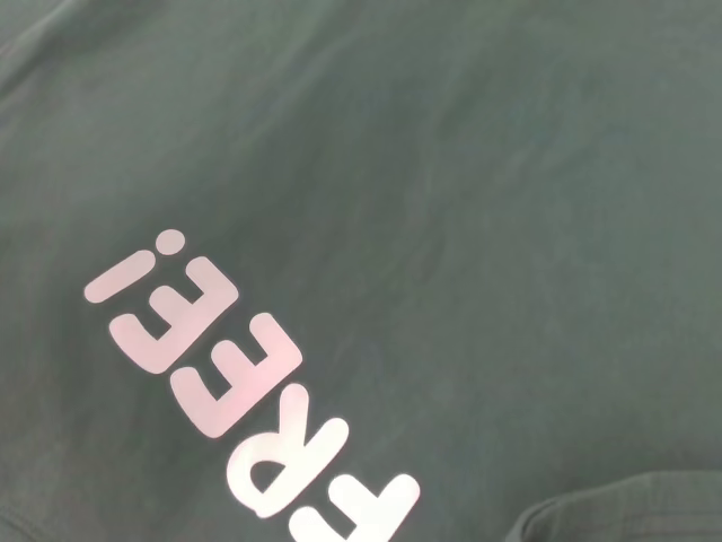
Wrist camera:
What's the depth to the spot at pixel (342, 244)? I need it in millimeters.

~322 millimeters

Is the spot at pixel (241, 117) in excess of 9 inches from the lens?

Yes

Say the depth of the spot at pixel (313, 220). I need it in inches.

~12.9 inches

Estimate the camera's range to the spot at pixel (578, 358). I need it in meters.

~0.292 meters

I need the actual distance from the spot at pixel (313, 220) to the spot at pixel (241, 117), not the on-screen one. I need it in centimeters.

~7.4 centimeters

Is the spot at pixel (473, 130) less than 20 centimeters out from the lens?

No

